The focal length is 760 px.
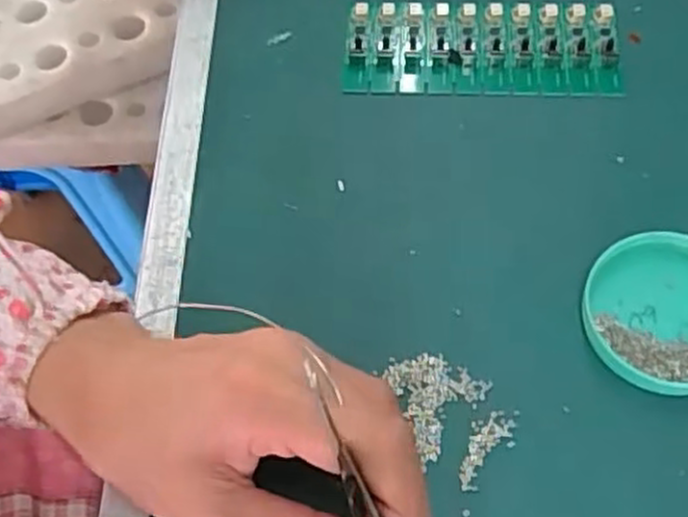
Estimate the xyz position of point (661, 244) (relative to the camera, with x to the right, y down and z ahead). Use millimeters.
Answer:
(133, -6, 313)

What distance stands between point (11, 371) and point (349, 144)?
0.591ft

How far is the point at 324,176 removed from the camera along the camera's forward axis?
355 mm

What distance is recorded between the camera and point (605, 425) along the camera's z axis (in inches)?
11.32

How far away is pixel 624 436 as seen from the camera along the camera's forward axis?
0.286 m

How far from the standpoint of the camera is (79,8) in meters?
0.673

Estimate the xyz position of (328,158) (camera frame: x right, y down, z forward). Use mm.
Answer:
(-7, -47, 359)

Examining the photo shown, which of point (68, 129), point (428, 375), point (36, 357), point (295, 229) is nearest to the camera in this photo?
point (36, 357)

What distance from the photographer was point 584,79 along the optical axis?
0.370m

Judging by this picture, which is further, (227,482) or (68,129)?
(68,129)

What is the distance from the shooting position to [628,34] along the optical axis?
1.257ft

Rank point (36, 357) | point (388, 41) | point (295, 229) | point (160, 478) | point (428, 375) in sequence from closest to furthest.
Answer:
point (160, 478) → point (36, 357) → point (428, 375) → point (295, 229) → point (388, 41)

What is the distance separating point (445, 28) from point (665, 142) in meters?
0.124

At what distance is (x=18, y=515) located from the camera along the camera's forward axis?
1.324 ft

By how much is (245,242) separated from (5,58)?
41.7 centimetres

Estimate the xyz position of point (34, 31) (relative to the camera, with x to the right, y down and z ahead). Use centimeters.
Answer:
(-26.4, -19.4, 65.6)

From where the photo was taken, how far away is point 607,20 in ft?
1.264

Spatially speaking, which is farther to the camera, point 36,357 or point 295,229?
point 295,229

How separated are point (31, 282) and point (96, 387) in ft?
0.156

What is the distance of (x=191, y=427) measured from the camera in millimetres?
231

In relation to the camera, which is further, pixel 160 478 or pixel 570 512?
pixel 570 512

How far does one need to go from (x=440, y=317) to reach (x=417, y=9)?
0.571ft

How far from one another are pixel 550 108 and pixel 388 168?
0.087m
